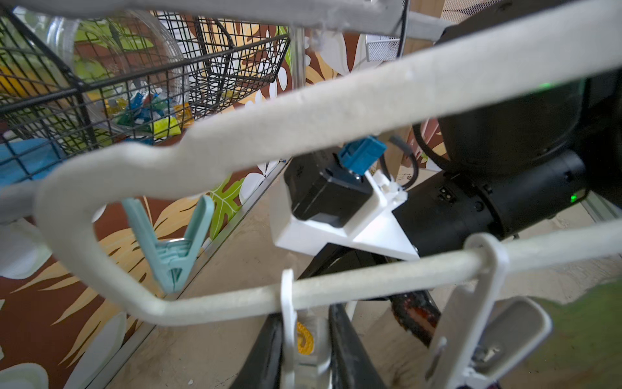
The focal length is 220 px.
| the white clip at (316, 357) depth | 78 mm |
| the point at (335, 202) z distance from camera | 92 mm |
| the point at (504, 203)-the point at (100, 373) closer to camera | the point at (504, 203) |
| the point at (471, 153) depth | 122 mm |
